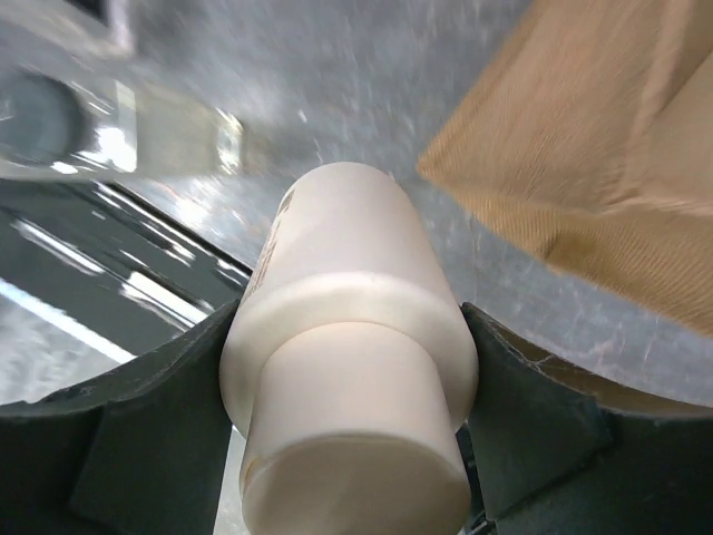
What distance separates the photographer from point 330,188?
0.566 feet

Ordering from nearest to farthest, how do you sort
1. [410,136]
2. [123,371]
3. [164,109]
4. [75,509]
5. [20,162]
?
[75,509] < [123,371] < [20,162] < [164,109] < [410,136]

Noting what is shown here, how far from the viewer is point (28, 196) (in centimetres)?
34.2

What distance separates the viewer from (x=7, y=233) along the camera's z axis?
0.35 m

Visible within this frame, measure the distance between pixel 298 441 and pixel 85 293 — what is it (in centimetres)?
35.2

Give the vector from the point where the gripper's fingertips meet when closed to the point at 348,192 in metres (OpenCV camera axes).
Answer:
(-0.001, -0.046, 0.017)

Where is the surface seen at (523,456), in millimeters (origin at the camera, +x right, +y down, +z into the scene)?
(36, 40, 93)

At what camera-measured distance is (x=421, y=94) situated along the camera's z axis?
32.6 centimetres

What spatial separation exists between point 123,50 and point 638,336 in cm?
46.7

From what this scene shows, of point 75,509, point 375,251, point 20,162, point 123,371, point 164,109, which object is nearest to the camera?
point 75,509

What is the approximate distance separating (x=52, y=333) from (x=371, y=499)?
1.265 feet

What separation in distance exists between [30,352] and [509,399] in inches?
16.40

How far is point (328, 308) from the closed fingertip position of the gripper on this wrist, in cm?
4.6

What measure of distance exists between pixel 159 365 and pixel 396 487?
54 mm

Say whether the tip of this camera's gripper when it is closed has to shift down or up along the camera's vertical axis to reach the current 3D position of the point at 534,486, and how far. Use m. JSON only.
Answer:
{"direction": "down", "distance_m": 0.027}

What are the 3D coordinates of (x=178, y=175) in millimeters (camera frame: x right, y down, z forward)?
(-96, -50, 234)

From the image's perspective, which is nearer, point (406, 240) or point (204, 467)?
point (204, 467)

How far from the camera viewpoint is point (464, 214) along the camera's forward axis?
1.132 ft

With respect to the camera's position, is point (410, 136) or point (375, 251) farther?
point (410, 136)

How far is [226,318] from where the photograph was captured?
0.420ft

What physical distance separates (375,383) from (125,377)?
1.97 inches

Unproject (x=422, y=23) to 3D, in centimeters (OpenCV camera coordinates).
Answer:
(4.9, -17.9, 31.6)

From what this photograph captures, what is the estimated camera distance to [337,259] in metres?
0.11

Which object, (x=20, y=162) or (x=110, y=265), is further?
(x=110, y=265)

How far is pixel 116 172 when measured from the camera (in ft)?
0.60

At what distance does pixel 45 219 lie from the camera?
0.34 meters

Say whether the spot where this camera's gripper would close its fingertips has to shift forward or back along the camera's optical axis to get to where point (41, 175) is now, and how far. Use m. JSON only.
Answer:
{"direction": "forward", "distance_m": 0.026}
